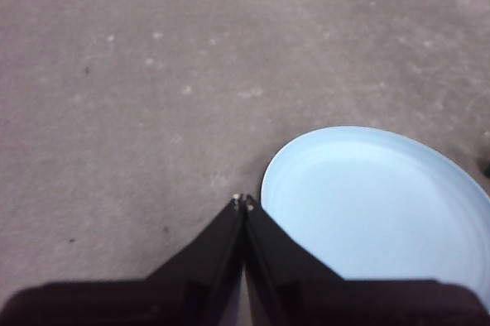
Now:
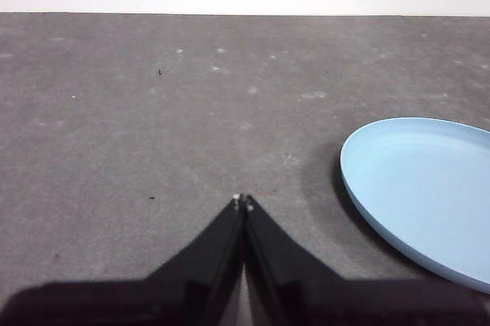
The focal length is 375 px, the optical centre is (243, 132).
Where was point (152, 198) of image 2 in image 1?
[72, 240]
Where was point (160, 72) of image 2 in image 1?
[87, 70]
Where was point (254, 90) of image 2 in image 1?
[189, 90]
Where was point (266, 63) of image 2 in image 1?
[205, 51]
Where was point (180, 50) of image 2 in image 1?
[111, 38]
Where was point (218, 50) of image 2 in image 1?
[154, 34]
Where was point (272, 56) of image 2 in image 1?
[212, 41]
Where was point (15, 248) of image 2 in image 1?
out of view
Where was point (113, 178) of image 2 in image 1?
[32, 218]
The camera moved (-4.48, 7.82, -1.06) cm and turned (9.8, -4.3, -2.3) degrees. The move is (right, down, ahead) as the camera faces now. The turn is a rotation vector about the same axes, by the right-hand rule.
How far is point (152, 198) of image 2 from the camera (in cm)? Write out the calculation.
Match in image 1: (72, 240)
Lens distortion: small
With the camera's turn undone = (72, 240) rotated by (-9.8, 4.3, 2.3) degrees = (90, 302)
Shift in y = 302 − 198 = 104 px
Pixels from centre = 302 − 132 = 170 px
Depth = (focal length × move down − pixels from centre × move ahead) / shift = (375 × 7.82 − 170 × (-1.06)) / 104 = (2932.5 − (-180.2)) / 104 = 3112.7 / 104 = 29.9 cm
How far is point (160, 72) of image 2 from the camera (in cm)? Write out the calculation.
Match in image 1: (87, 70)
Lens distortion: small
With the camera's turn undone = (87, 70) rotated by (-9.8, 4.3, 2.3) degrees = (122, 130)
Shift in y = 130 − 72 = 58 px
Pixels from centre = 130 − 132 = -2 px
Depth = (focal length × move down − pixels from centre × move ahead) / shift = (375 × 7.82 − (-2) × (-1.06)) / 58 = (2932.5 − 2.12) / 58 = 2930.38 / 58 = 50.5 cm
